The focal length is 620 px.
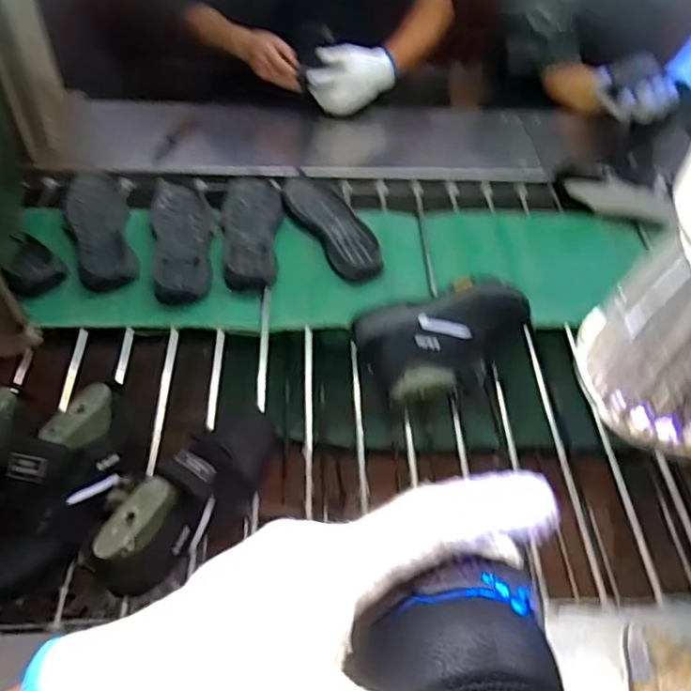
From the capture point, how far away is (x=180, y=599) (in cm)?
24.0

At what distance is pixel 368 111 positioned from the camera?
4.477ft

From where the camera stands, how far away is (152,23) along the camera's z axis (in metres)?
1.31

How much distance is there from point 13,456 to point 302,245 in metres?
0.56

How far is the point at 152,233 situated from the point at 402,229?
440 millimetres

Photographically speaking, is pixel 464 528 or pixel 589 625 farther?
pixel 589 625

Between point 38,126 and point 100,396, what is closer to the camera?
point 100,396

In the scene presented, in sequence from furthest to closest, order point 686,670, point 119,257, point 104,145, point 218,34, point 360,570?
point 218,34, point 104,145, point 119,257, point 686,670, point 360,570

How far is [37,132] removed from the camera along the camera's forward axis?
1.12 meters

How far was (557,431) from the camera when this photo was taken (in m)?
0.86

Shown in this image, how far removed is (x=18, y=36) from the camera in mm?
1035

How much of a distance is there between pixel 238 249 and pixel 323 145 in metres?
0.42

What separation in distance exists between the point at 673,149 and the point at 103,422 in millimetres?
1211

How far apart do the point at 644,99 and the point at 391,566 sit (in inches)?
47.40

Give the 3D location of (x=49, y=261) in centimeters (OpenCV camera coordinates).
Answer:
(-47.4, -13.4, 99.4)

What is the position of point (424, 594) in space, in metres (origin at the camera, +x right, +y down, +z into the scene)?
(0.029, 0.091, 0.227)

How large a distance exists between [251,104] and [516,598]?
1317 mm

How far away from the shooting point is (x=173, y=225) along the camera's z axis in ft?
3.56

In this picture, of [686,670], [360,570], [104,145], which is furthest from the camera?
[104,145]

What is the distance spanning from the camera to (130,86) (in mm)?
1357

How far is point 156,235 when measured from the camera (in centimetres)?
106.8

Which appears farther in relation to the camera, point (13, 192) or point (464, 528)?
point (13, 192)

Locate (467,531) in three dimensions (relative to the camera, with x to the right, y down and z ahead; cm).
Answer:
(4.4, 6.8, 22.8)
